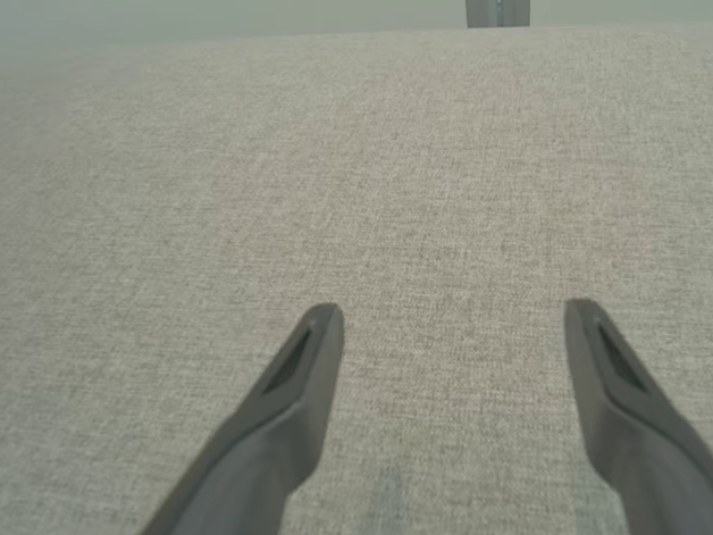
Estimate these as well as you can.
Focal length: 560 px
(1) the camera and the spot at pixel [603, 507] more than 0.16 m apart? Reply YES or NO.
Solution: NO.
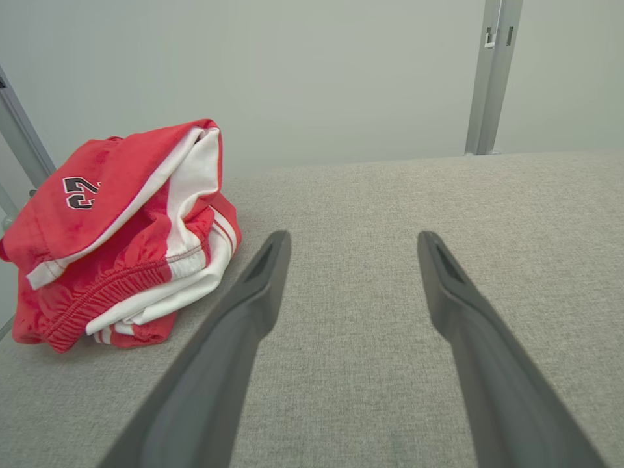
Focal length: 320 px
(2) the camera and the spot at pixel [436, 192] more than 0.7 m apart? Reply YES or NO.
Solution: NO.
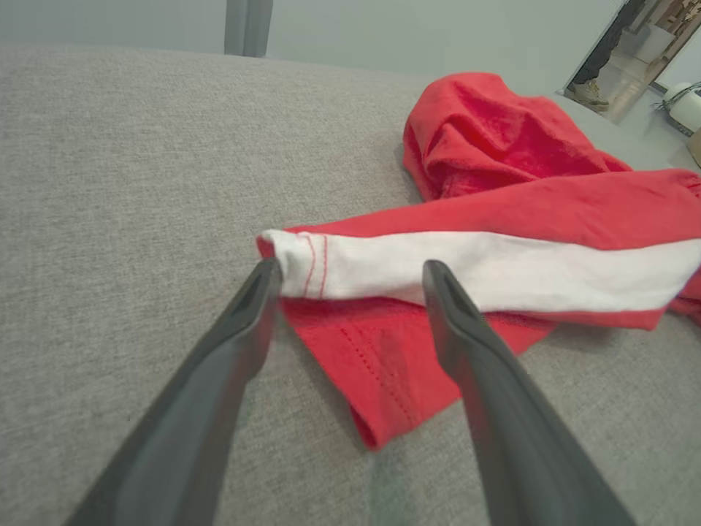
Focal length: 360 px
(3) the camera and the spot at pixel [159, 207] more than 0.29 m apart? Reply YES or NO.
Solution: NO.
